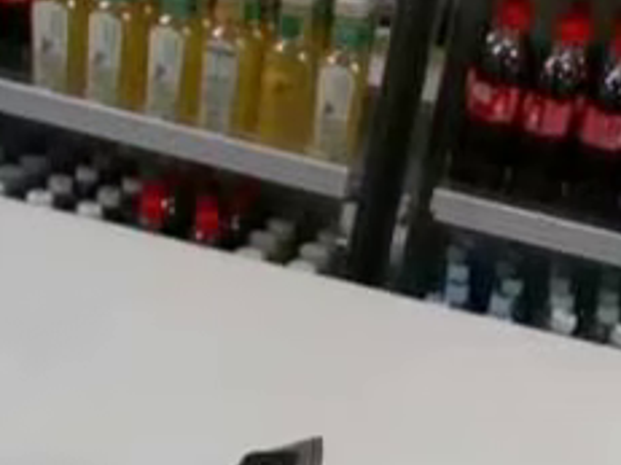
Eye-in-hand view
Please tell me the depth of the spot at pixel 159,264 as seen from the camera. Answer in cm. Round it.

Approximately 61 centimetres.

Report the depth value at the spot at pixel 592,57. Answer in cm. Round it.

It's roughly 109 centimetres from the lens.

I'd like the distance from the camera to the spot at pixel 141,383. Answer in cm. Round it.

Somewhere near 48 centimetres.

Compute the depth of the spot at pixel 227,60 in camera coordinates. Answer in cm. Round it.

The camera is 115 centimetres from the spot at pixel 227,60.

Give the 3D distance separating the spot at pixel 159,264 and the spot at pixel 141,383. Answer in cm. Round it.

Just about 15 centimetres.

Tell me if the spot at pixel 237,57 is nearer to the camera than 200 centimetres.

yes

